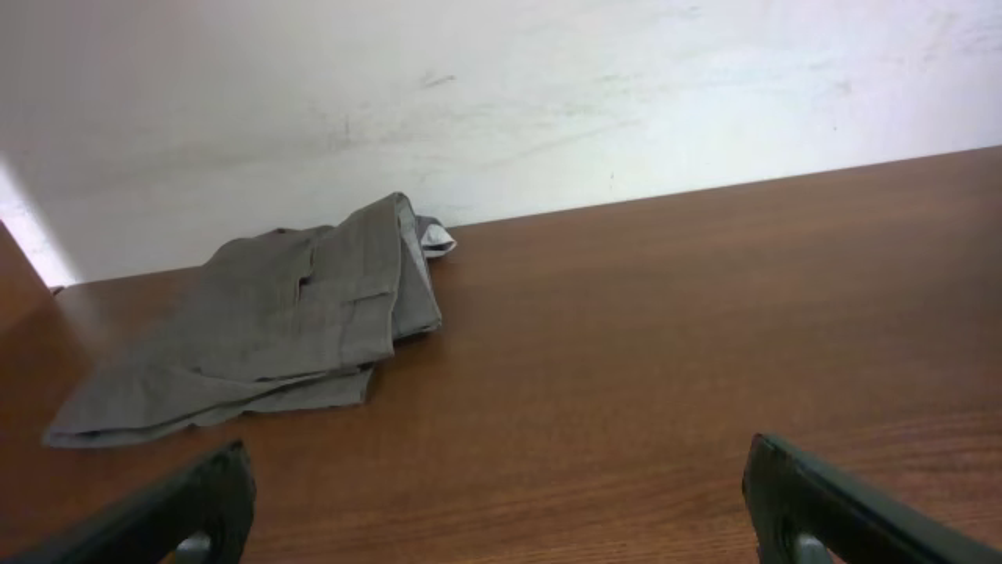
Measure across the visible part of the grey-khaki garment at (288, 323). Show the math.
Real span ≈ 28.8 cm
Edge pixels: (81, 384), (429, 283)
Apparent span = √((429 - 81)² + (384 - 283)²) = 362 px
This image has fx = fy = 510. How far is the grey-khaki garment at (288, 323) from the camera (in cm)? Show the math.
Distance = focal length · real span / apparent span = 510 · 28.8 / 362 = 40.6 cm
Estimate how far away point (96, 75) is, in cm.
53.2
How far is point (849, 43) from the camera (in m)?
0.55
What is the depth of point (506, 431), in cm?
32.9
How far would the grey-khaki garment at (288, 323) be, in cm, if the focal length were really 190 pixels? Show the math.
Distance = focal length · real span / apparent span = 190 · 28.8 / 362 = 15.1 cm
